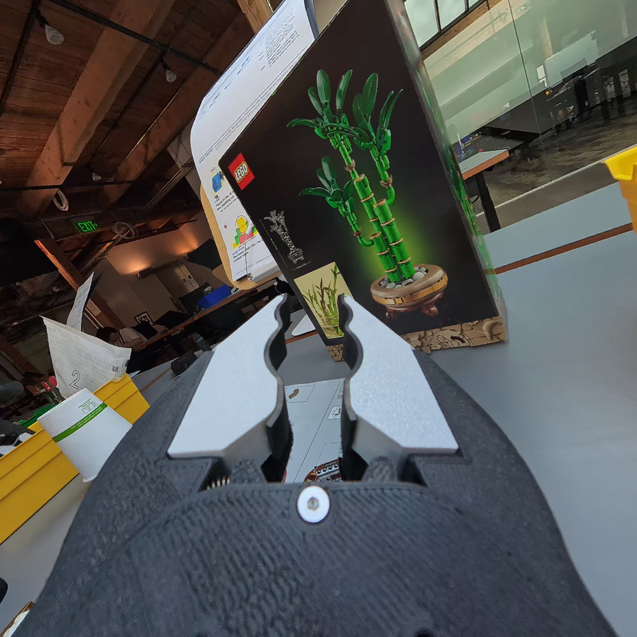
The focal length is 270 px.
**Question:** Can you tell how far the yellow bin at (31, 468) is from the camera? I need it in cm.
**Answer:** 42.7 cm.

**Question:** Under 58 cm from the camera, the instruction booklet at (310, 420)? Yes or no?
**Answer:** Yes.

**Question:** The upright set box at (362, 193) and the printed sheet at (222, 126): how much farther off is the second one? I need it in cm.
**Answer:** 23.4 cm.

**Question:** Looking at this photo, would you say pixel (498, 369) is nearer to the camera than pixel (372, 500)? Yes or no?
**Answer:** No.

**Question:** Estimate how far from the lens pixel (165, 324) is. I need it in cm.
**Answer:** 266.1 cm.

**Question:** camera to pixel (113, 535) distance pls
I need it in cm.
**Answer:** 4.9 cm.

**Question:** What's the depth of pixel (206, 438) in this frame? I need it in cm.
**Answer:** 6.6 cm.

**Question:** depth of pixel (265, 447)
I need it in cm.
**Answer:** 7.1 cm.

